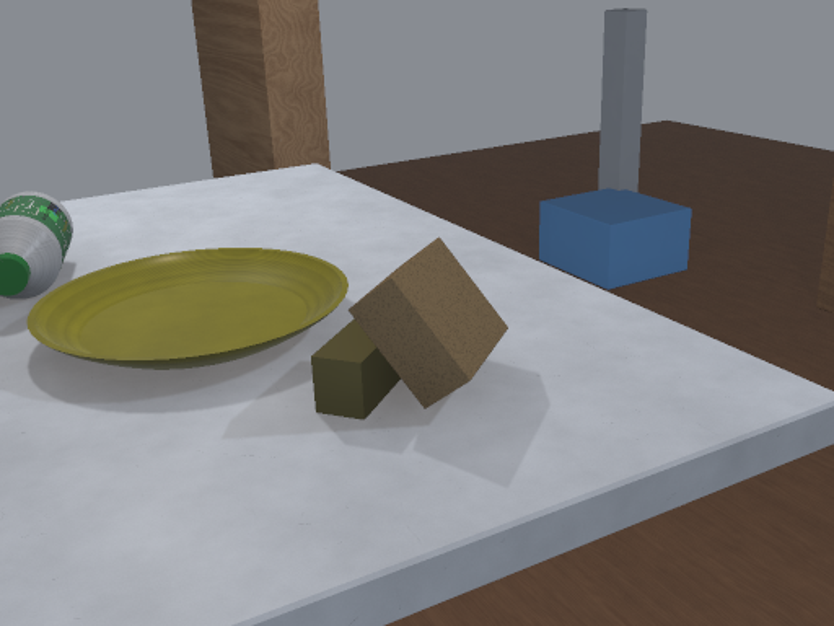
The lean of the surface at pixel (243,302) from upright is 90 degrees.
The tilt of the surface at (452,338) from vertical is 38 degrees.
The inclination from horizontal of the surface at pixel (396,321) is 90 degrees.
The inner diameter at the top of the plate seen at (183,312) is 21.5 centimetres.
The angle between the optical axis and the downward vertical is 68 degrees.
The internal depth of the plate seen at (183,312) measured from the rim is 1.9 centimetres.
